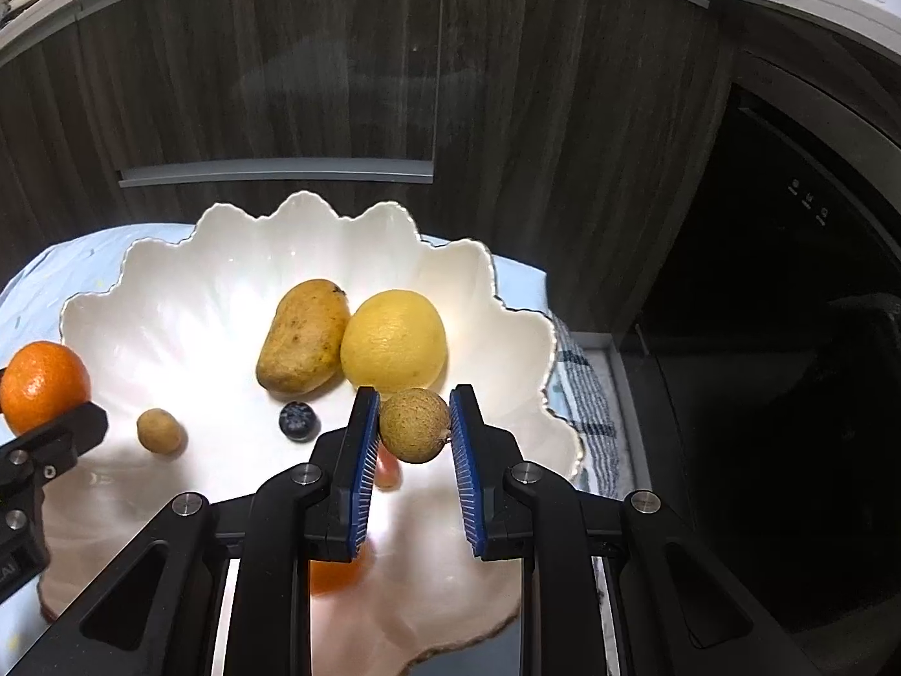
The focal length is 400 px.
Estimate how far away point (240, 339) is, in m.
0.24
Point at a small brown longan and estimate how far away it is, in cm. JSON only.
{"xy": [414, 425], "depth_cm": 10.6}
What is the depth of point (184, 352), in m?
0.23
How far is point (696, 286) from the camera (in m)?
0.48
